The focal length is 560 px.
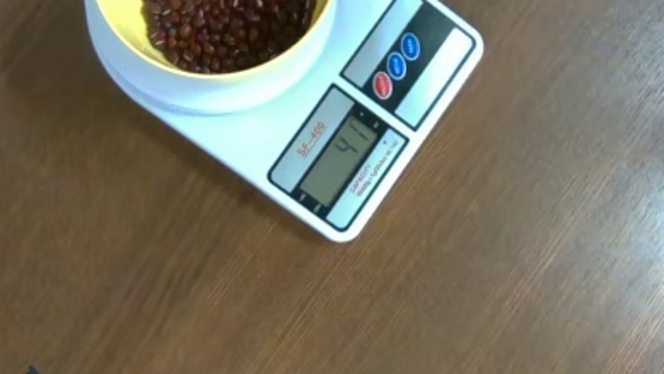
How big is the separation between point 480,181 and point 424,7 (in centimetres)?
10.9

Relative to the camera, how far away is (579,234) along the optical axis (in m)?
0.338

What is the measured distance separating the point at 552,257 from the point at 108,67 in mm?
279

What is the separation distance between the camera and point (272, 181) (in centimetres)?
31.4

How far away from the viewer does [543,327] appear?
328 millimetres

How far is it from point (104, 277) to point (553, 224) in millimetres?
272

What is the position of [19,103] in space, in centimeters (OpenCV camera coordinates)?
(-19.3, -5.2, 34.0)

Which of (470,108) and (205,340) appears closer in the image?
(205,340)

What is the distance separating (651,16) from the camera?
14.27 inches

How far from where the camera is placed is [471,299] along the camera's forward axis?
329 mm

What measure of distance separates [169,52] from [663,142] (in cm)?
30.0

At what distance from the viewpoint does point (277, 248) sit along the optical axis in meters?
0.330

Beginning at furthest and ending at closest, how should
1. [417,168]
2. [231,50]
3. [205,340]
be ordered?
1. [417,168]
2. [205,340]
3. [231,50]

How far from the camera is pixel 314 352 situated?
32.1 centimetres

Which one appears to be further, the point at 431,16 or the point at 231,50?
the point at 431,16

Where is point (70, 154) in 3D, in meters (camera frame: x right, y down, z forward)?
(-0.160, -0.020, 0.336)

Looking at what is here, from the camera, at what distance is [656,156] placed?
13.69 inches

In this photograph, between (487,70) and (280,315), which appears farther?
(487,70)

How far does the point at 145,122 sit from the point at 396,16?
0.164 metres

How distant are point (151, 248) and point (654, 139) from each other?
316 mm

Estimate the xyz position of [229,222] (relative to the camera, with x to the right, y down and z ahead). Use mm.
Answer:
(-62, 22, 332)

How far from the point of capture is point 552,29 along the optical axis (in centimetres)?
35.9

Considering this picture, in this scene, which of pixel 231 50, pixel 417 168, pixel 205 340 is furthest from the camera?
pixel 417 168
